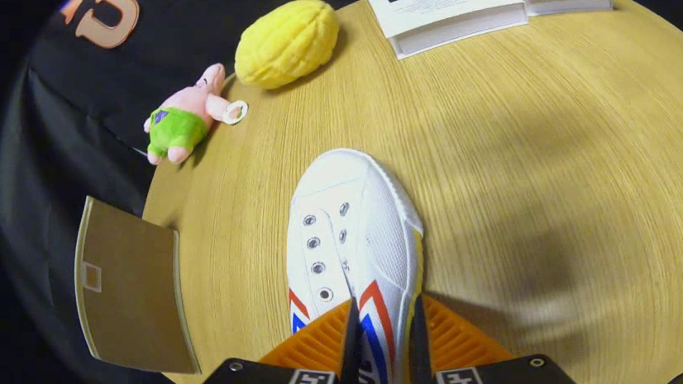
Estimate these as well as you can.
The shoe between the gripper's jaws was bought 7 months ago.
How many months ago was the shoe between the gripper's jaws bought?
The shoe was bought 7 months ago.
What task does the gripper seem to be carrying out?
It seems to be grasping or positioning a white sneaker.
depth from camera for the round wooden tabletop at pixel (595, 155)
Reply in plain English.
Maybe 4.6 inches.
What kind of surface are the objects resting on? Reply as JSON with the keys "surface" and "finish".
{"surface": "tabletop with a curved edge", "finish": "light wood grain"}
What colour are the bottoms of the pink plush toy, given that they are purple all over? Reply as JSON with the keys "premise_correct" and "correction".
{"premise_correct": false, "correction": "The pink plush toy's bottoms are mainly green, not purple all over."}
